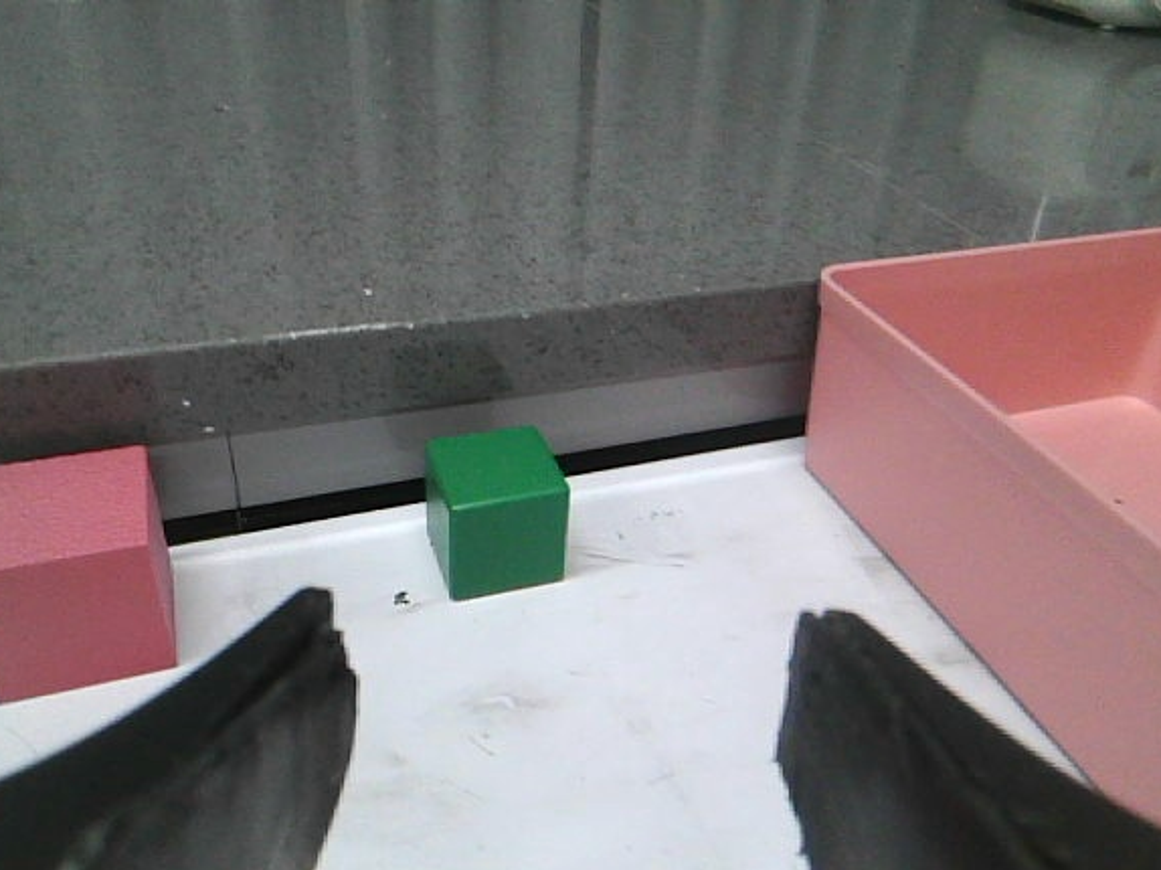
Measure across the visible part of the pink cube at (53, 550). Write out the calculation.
Real size: about 8.0 cm
Opposite edges: (35, 463), (81, 685)
Size in the image = sqrt((81 - 35)^2 + (685 - 463)^2) = 227 px
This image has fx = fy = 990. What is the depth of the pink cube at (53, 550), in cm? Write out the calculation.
Depth = focal length * real size / size in the image = 990 * 8.0 / 227 = 34.9 cm
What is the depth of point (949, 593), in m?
0.40
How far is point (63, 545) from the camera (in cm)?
32.7
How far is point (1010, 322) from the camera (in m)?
0.50
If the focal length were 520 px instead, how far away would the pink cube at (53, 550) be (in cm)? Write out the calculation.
Depth = focal length * real size / size in the image = 520 * 8.0 / 227 = 18.3 cm
